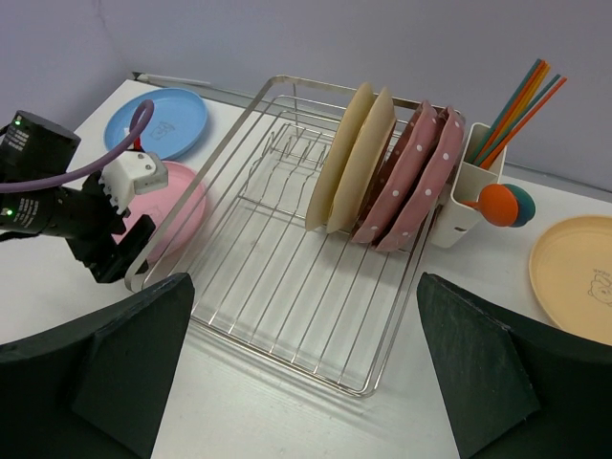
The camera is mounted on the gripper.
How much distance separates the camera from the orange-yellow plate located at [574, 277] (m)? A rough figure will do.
approximately 0.48 m
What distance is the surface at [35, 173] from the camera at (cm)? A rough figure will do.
approximately 35 cm
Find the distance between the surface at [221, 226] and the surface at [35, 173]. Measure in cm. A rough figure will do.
approximately 27 cm
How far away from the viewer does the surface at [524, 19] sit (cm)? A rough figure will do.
approximately 43 cm
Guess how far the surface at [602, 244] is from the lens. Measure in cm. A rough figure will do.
approximately 50 cm
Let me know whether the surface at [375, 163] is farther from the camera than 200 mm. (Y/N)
Y
